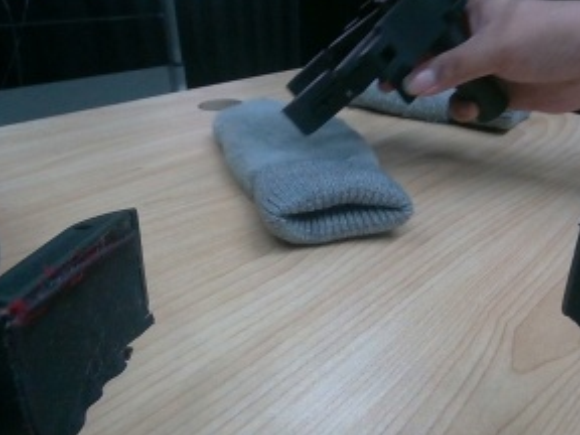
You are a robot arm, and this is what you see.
Given 100 millimetres, is the surface at 472,29 nearer the camera than that? Answer yes or no.
=> no
Given 100 millimetres, is the surface at 274,315 nearer the camera than that? Answer yes or no.
=> no
Given 130 millimetres, is the surface at 452,256 nearer the camera than that? Answer yes or no.
=> no
